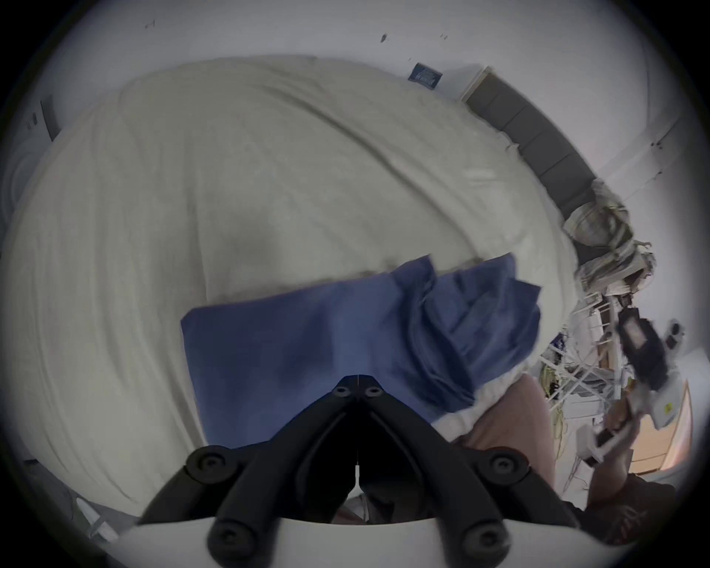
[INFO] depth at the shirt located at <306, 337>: 14.4 cm
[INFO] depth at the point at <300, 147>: 24.3 cm
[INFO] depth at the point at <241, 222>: 18.4 cm
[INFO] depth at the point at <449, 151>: 40.1 cm
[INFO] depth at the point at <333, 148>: 26.3 cm
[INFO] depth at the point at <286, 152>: 23.3 cm
